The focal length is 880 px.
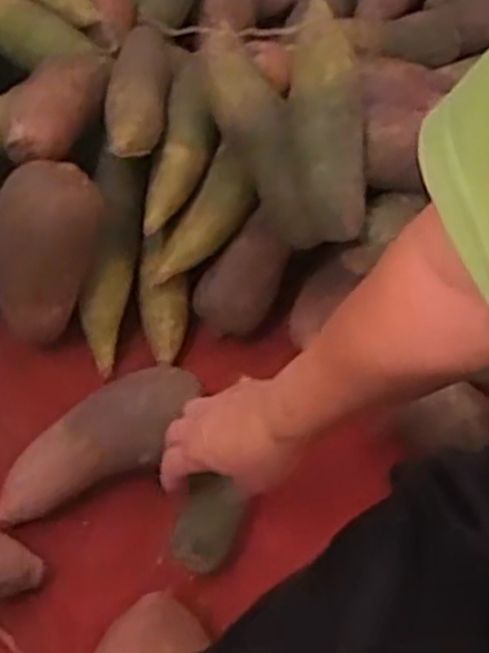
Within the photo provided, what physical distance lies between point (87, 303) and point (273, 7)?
1.634 ft

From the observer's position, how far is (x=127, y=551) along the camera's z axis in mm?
695

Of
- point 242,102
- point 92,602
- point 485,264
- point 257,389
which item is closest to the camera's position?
point 485,264

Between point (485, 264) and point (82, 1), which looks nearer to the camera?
point (485, 264)

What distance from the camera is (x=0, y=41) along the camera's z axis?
856 mm

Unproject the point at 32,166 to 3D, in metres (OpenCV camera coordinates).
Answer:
(-0.170, -0.128, 0.694)

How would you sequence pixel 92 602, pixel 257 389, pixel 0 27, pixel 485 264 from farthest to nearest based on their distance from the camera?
pixel 0 27
pixel 92 602
pixel 257 389
pixel 485 264

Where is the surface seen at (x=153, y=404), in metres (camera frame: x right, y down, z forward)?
(-0.073, 0.063, 0.704)

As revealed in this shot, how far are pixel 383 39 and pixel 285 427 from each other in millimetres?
602

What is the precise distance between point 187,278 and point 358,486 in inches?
9.19

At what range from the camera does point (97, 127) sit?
778mm

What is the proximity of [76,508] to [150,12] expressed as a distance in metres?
0.541

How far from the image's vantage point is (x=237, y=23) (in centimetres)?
101.6

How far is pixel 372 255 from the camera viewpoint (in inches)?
28.79

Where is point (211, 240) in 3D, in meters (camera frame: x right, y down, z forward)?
(-0.030, -0.076, 0.784)

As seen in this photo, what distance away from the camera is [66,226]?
71.2cm

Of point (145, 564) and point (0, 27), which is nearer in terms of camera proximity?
point (145, 564)

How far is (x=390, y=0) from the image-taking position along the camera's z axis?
1075 millimetres

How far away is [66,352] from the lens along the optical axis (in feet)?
2.556

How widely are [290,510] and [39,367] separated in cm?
24.9

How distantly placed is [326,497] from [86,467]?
0.194 meters

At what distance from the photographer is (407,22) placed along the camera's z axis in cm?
102.4

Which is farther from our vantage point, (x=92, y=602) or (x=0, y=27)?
(x=0, y=27)
